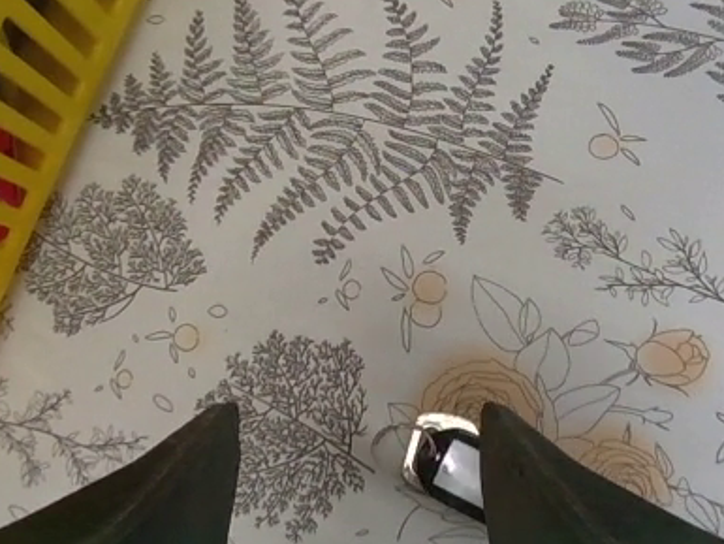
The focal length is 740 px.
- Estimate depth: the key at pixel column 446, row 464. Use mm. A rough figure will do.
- Roughly 212 mm from the viewpoint.
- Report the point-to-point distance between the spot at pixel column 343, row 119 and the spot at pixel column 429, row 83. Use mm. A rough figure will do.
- approx 30 mm
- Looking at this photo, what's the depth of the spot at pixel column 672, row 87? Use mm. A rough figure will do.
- I'd estimate 223 mm.
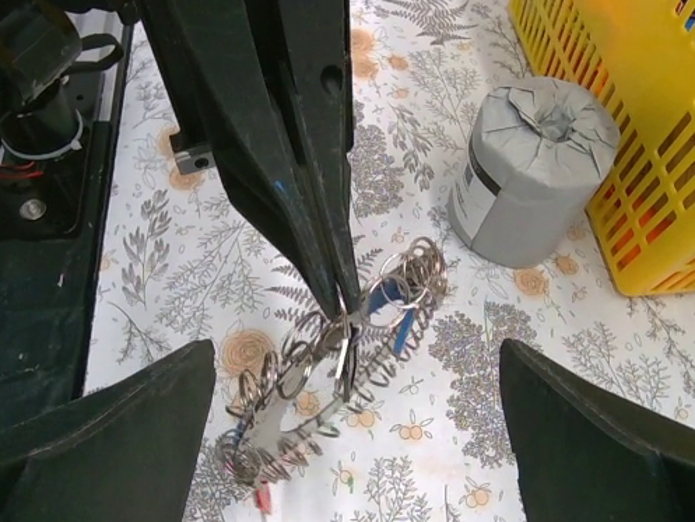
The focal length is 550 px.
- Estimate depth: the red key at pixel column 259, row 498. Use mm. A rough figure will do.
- Roughly 355 mm from the viewpoint.
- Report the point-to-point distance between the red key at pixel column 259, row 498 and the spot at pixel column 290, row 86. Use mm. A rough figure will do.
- approx 276 mm
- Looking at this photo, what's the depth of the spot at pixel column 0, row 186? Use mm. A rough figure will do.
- I'd estimate 457 mm.
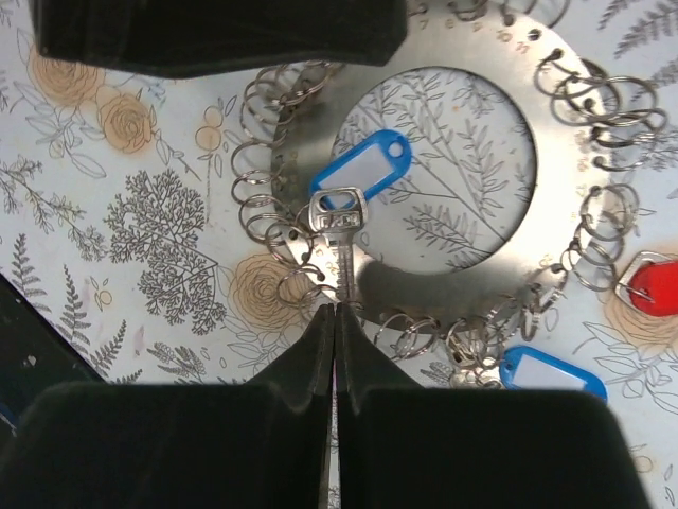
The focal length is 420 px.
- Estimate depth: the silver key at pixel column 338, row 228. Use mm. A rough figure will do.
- Roughly 186 mm from the viewpoint.
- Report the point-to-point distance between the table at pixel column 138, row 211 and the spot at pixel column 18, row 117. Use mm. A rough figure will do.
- approx 78 mm
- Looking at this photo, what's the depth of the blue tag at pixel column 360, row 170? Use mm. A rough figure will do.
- I'd estimate 184 mm.
